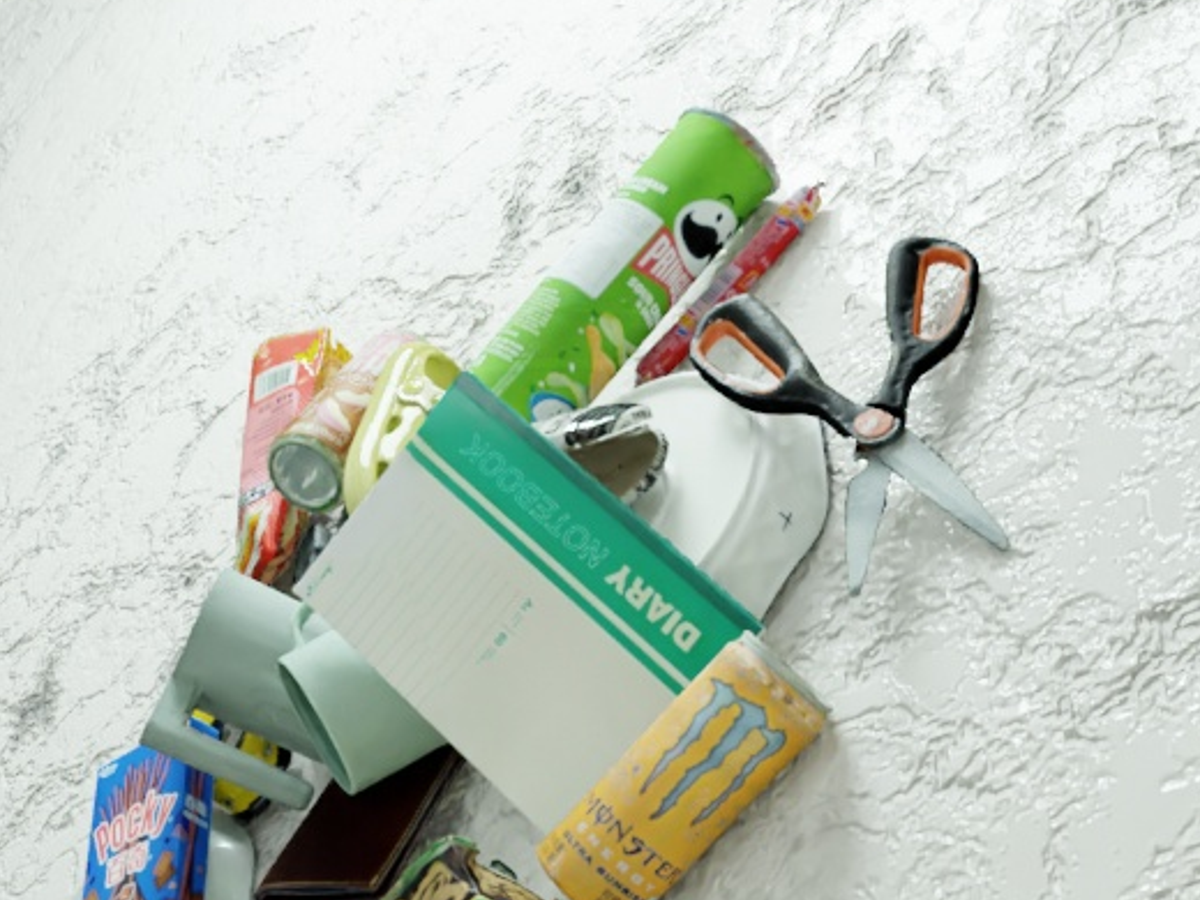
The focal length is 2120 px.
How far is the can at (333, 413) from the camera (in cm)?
132.6
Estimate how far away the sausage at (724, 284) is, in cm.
119.5
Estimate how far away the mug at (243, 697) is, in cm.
120.6
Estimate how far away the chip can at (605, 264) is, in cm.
120.2
